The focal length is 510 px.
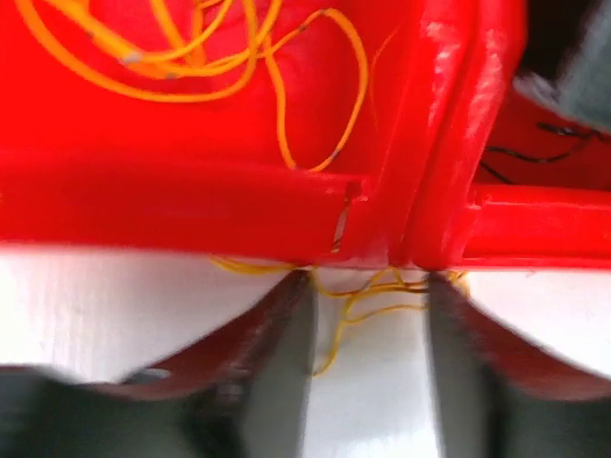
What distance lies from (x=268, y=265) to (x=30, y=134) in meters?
0.080

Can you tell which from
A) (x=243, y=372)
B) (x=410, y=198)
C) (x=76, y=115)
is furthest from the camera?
(x=76, y=115)

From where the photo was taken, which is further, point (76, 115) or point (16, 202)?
point (76, 115)

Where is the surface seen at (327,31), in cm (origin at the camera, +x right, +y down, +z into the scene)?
(0.7, -6.7, 17.1)

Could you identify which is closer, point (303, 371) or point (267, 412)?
point (267, 412)

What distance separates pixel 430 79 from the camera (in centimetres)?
9.6

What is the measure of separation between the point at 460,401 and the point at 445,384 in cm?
2.1

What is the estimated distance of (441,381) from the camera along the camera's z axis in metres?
0.130

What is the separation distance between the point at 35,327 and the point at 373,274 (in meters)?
0.100

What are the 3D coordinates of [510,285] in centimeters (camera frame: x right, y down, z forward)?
(7.1, 2.0, 17.1)

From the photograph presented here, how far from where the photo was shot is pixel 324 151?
6.57 inches

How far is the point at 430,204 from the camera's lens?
0.113 m

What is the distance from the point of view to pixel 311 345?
15.5 cm

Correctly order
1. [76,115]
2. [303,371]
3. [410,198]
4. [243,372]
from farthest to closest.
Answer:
[76,115] > [303,371] > [410,198] > [243,372]

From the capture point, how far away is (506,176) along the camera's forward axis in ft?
0.563

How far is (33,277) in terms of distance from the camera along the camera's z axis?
0.511 ft

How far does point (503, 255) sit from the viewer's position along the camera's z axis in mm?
132

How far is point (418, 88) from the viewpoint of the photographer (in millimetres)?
98

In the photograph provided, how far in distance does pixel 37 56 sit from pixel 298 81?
79 mm

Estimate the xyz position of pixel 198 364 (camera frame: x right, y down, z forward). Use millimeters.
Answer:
(-17, 21, 81)

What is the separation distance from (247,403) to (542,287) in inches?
5.05

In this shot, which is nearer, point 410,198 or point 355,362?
point 410,198

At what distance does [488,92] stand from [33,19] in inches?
5.62
